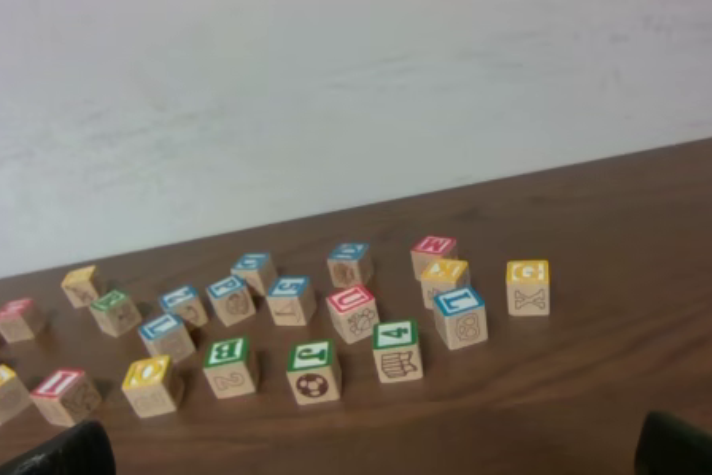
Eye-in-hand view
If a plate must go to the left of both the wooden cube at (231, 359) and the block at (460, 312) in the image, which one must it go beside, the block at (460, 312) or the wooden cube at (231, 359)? The wooden cube.
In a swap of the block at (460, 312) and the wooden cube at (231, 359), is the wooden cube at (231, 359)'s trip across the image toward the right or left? Right.
